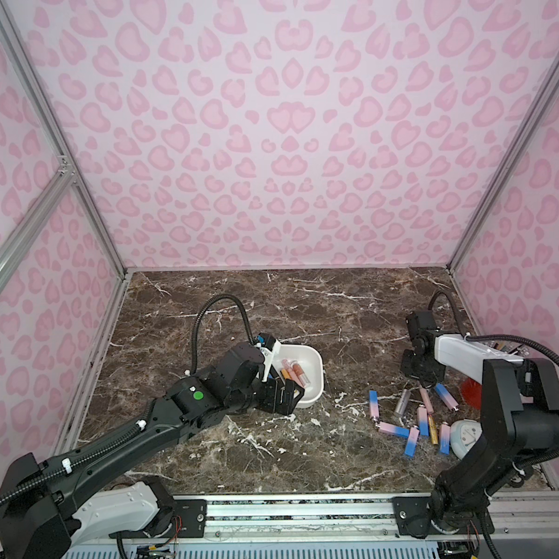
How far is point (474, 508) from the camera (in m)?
0.647
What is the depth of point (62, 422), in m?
0.942
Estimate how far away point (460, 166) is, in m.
0.990
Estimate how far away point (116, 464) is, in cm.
45.3
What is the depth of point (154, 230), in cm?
115.1
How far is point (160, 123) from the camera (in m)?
0.902
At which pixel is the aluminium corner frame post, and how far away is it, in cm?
(51, 118), 85.0 cm
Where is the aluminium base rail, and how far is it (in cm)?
(507, 516), 76.0 cm
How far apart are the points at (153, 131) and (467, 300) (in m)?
1.122
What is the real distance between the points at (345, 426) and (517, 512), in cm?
39.7
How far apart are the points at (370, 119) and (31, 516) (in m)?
1.015
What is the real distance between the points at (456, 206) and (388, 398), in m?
0.640
